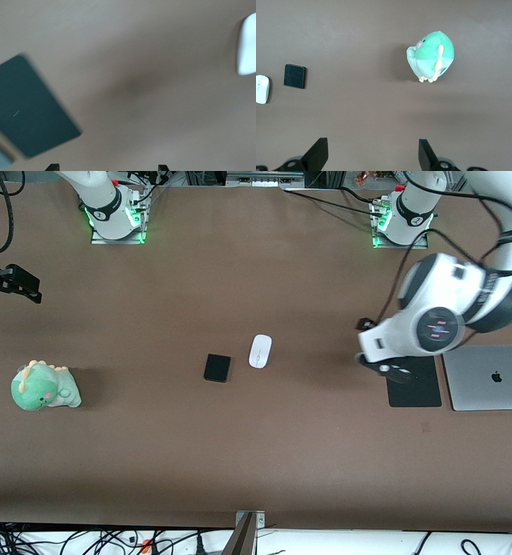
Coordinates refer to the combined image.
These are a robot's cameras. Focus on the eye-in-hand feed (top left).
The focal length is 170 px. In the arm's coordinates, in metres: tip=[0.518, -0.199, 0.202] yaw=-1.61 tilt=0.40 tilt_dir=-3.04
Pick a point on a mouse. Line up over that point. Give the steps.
Mouse: at (247, 45)
Spot straight below the gripper: (108, 89)
Error right in the image: about 0.265 m
Error up in the image: about 0.082 m
Image right, in the arm's axes = (cos(yaw), sin(yaw)) = (cos(-1.61), sin(-1.61)) = (-0.039, -0.999)
Image up, in the arm's axes = (-sin(yaw), cos(yaw)) = (0.999, -0.039)
Move = error right * image right + error up * image up = 0.265 * (-0.039, -0.999) + 0.082 * (0.999, -0.039) = (0.072, -0.268) m
New position = tip + move = (0.518, -0.199) + (0.072, -0.268) = (0.590, -0.467) m
Length of the move = sqrt(0.072^2 + (-0.268)^2) = 0.278 m
Lined up to begin with (within 0.02 m)? 0.278 >= 0.02, so no
